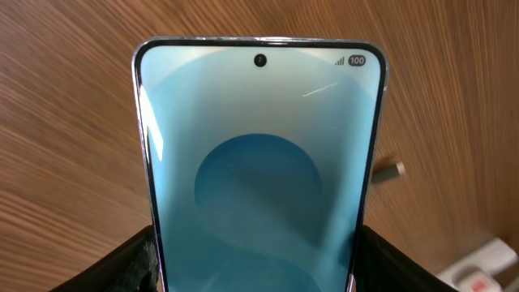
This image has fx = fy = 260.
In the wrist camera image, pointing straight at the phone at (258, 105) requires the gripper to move up.
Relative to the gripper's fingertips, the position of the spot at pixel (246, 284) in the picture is lower.
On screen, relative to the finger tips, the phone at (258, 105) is higher.
